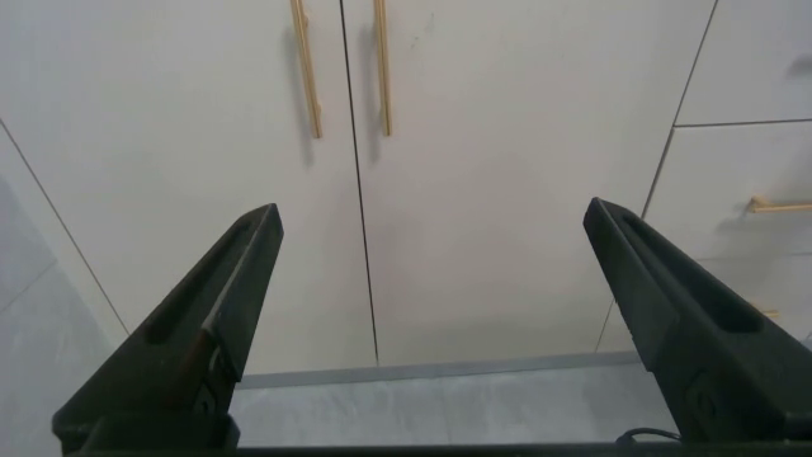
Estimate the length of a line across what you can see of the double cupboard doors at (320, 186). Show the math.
Actual size: about 78.7 cm
Edges: (41, 186), (650, 186)
Size in pixels = 650 - 41 = 609 px
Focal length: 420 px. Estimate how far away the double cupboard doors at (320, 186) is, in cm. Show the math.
Distance from the camera = focal length * actual size / size in pixels = 420 * 78.7 / 609 = 54.3 cm
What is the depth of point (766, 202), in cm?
60.8
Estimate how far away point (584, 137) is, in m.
0.521
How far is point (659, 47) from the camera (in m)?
0.466
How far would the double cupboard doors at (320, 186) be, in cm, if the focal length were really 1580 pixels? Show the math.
Distance from the camera = focal length * actual size / size in pixels = 1580 * 78.7 / 609 = 204.2 cm
